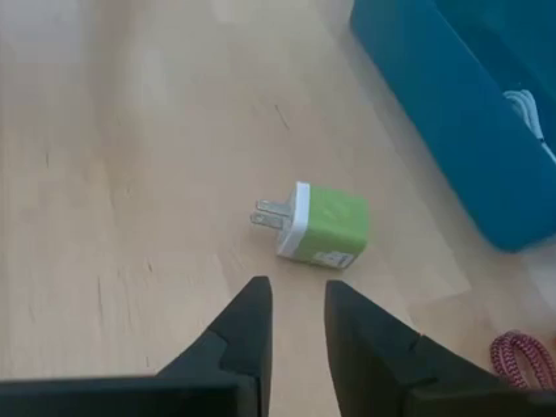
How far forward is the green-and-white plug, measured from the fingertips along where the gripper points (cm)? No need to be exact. around 10 centimeters
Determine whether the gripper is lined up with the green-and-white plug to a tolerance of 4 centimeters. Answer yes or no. yes
